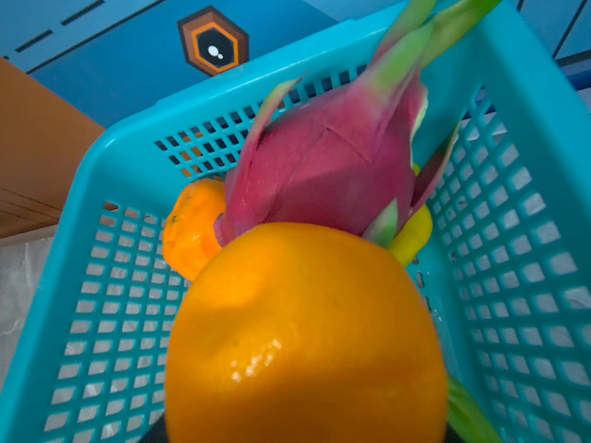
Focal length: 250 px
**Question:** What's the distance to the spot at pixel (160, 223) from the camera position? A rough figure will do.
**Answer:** 21 cm

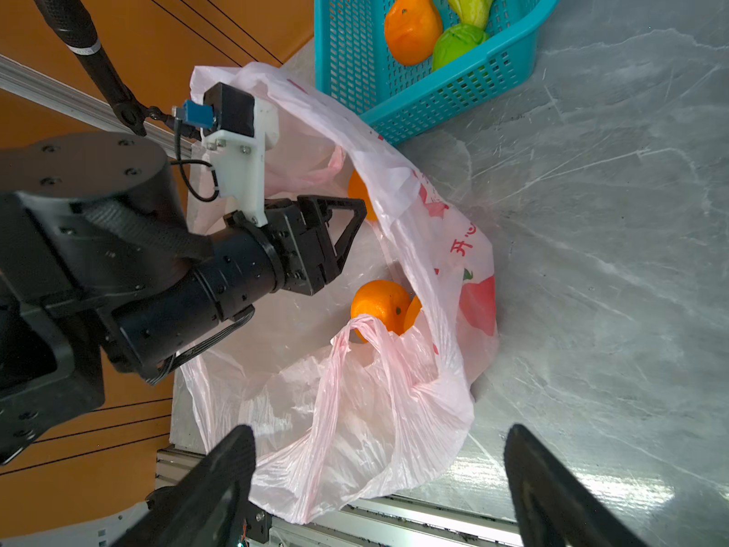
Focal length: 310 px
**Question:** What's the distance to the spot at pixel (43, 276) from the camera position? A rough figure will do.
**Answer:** 14 cm

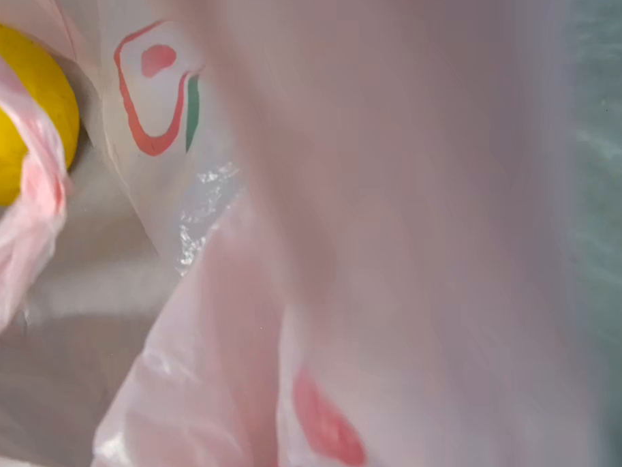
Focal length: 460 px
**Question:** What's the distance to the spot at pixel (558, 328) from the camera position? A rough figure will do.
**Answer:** 15 cm

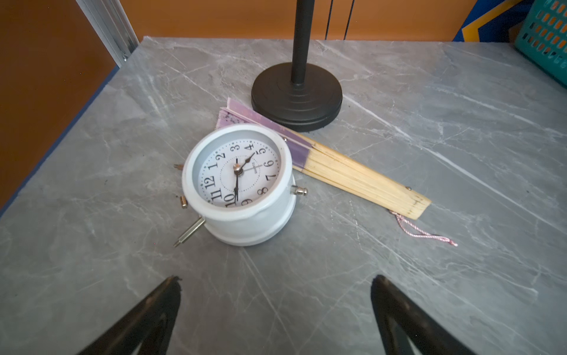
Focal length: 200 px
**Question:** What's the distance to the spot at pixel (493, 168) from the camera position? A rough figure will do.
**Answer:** 20 cm

